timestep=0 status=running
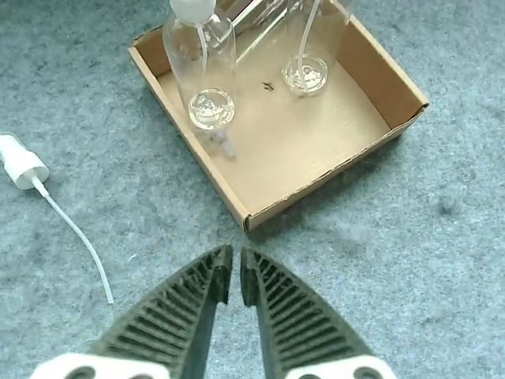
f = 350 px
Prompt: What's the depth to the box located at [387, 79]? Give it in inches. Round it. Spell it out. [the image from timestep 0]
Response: Ten inches

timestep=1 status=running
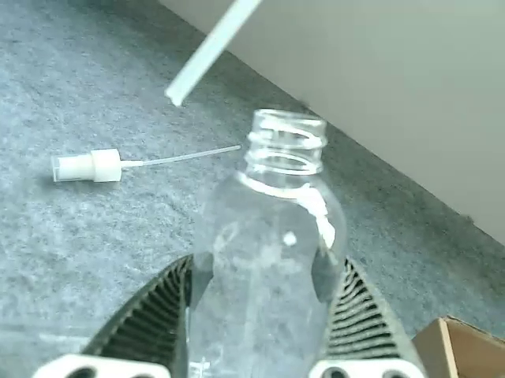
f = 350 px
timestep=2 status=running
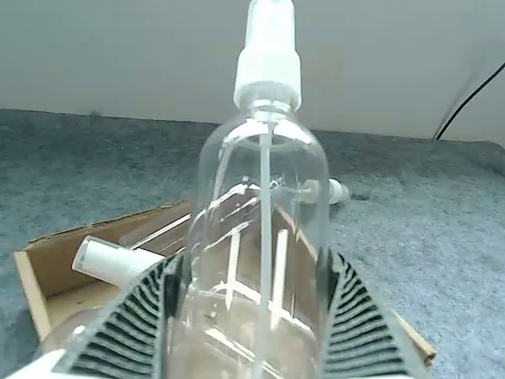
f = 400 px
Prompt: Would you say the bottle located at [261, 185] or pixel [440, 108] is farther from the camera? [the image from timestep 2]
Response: Pixel [440, 108]

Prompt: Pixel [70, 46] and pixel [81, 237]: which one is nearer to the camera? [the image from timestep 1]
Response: Pixel [81, 237]

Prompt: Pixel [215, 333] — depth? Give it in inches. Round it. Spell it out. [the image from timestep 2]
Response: Four inches

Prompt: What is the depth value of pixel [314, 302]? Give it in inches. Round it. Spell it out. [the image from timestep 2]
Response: Five inches

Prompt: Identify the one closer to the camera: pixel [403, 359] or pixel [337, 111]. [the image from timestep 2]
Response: Pixel [403, 359]

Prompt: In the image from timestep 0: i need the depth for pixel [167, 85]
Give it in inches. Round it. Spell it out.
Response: Eleven inches

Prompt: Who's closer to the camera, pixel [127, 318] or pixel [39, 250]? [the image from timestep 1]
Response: Pixel [127, 318]

